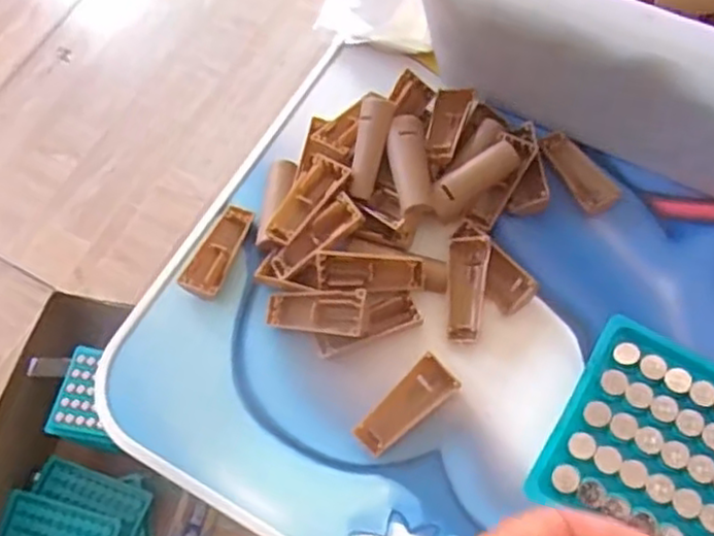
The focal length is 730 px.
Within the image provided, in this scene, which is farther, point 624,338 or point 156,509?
point 156,509

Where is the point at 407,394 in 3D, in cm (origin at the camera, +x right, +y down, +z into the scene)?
(2.3, 5.7, 32.5)

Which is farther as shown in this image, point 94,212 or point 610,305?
point 94,212

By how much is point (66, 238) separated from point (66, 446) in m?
0.304

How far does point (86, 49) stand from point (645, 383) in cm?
107.8

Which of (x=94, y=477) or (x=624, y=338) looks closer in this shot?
(x=624, y=338)

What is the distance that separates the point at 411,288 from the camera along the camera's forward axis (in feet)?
1.117

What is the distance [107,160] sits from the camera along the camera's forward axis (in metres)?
1.066

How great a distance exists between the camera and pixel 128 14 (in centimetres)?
118.0

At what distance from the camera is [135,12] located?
3.860 feet

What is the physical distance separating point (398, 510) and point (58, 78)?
1010mm

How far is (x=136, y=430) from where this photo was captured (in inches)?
13.31

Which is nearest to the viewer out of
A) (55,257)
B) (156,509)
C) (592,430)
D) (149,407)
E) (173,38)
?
(592,430)

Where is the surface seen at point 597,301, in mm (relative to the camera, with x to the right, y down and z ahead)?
(114, 16, 340)

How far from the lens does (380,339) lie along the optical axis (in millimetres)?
337

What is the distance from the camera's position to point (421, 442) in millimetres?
319

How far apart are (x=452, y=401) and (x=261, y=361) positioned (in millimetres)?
93

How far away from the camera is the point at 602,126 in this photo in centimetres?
36.0

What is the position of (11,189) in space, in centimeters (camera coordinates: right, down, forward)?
(-48.6, -11.1, 105.1)

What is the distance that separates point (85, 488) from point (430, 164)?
2.167 ft

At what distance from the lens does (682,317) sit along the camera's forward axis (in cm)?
33.1

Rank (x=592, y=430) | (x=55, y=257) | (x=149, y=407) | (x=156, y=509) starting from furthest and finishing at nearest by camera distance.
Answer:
(x=55, y=257)
(x=156, y=509)
(x=149, y=407)
(x=592, y=430)

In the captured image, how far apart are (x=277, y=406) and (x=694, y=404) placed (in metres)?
0.185
